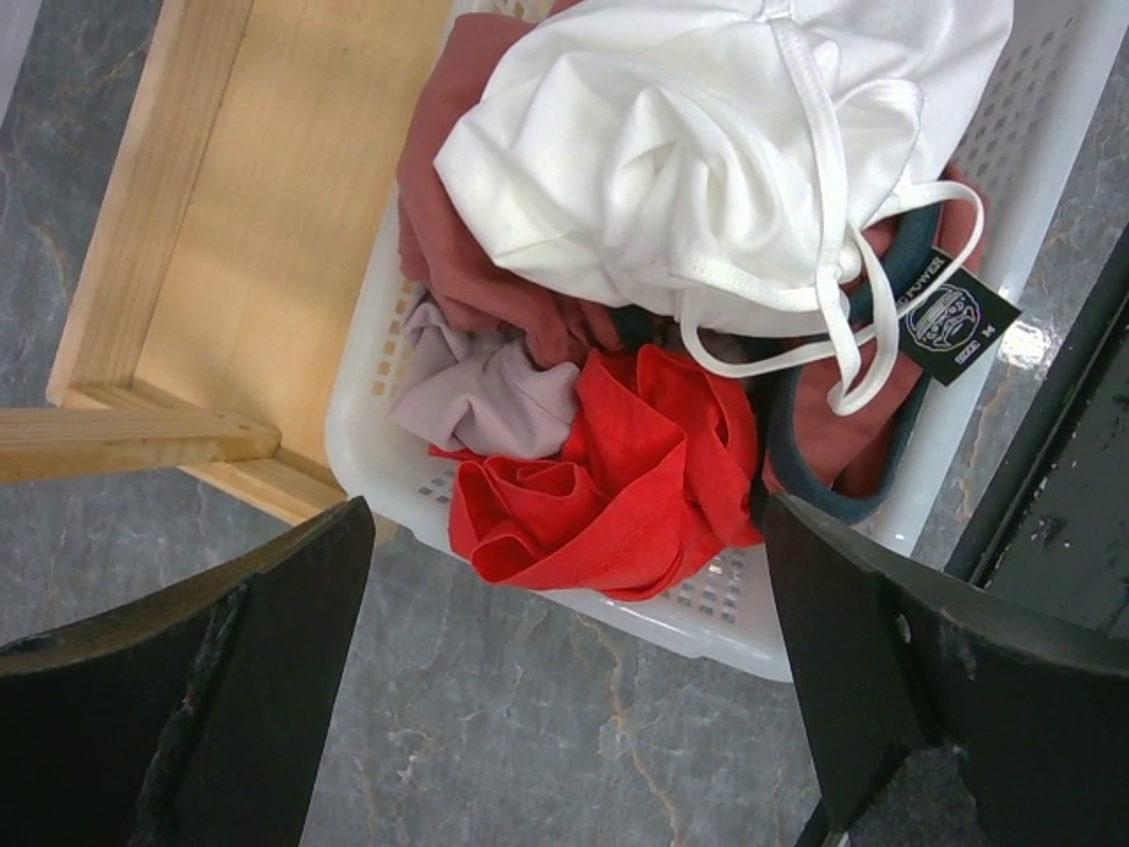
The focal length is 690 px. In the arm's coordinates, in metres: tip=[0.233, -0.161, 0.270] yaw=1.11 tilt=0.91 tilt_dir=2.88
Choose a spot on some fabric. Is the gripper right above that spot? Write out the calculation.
Fabric: pixel (641, 502)
Spot straight below the gripper: (655, 471)
Offset right in the image ≈ -0.005 m
Offset up in the image ≈ -0.012 m
Image right, in the arm's axes = (cos(yaw), sin(yaw)) = (cos(1.11), sin(1.11)) = (0.445, 0.896)
Image up, in the arm's axes = (-sin(yaw), cos(yaw)) = (-0.896, 0.445)
Move = offset right × image right + offset up × image up = -0.005 × (0.445, 0.896) + (-0.012) × (-0.896, 0.445) = (0.009, -0.010) m
New position = tip + move = (0.233, -0.161) + (0.009, -0.010) = (0.242, -0.171) m
Distance to move = √(0.009² + (-0.010)²) = 0.013 m
Lined up (within 0.02 m)? 0.013 < 0.02, so yes
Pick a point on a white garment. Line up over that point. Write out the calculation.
White garment: pixel (688, 159)
Spot straight below the gripper: (655, 471)
Offset right in the image ≈ 0.021 m
Offset up in the image ≈ 0.102 m
Image right, in the arm's axes = (cos(yaw), sin(yaw)) = (cos(1.11), sin(1.11)) = (0.445, 0.896)
Image up, in the arm's axes = (-sin(yaw), cos(yaw)) = (-0.896, 0.445)
Move = offset right × image right + offset up × image up = 0.021 × (0.445, 0.896) + 0.102 × (-0.896, 0.445) = (-0.082, 0.064) m
New position = tip + move = (0.233, -0.161) + (-0.082, 0.064) = (0.151, -0.097) m
Distance to move = √((-0.082)² + 0.064²) = 0.104 m
Lined up to begin with (within 0.02 m)? 0.104 ≥ 0.02, so no
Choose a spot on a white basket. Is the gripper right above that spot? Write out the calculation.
White basket: pixel (1020, 145)
Spot straight below the gripper: (655, 471)
Offset right in the image ≈ 0.145 m
Offset up in the image ≈ 0.131 m
Image right, in the arm's axes = (cos(yaw), sin(yaw)) = (cos(1.11), sin(1.11)) = (0.445, 0.896)
Image up, in the arm's axes = (-sin(yaw), cos(yaw)) = (-0.896, 0.445)
Move = offset right × image right + offset up × image up = 0.145 × (0.445, 0.896) + 0.131 × (-0.896, 0.445) = (-0.053, 0.188) m
New position = tip + move = (0.233, -0.161) + (-0.053, 0.188) = (0.180, 0.027) m
Distance to move = √((-0.053)² + 0.188²) = 0.195 m
Lined up (within 0.02 m)? 0.195 ≥ 0.02, so no
